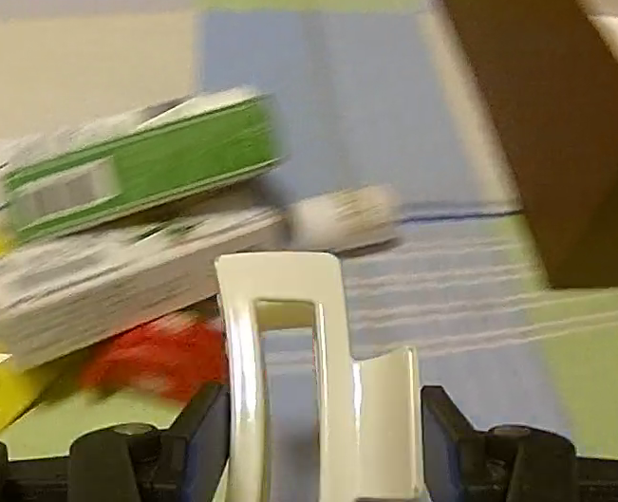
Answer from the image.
What is the distance between the camera and the surface at (305, 395) in m?
0.291 meters

The surface at (592, 73) or the surface at (368, 19), farther from camera?
the surface at (368, 19)

How far into the scene is the surface at (215, 151), counting from the camera in m?
0.287 meters

How much farther from the camera is the surface at (50, 100) than the surface at (108, 225) in m?
0.085 meters

Give an estimate of the distance between the surface at (305, 395) and the surface at (215, 151). Use m.
0.107 meters

how far away is the surface at (368, 19) from the surface at (592, 73)
Use m.
0.203 meters

At what distance from the camera does the surface at (254, 343) appear in m?
0.160 meters

Can you measure the surface at (50, 100) to the surface at (108, 225) in m?
0.128 meters

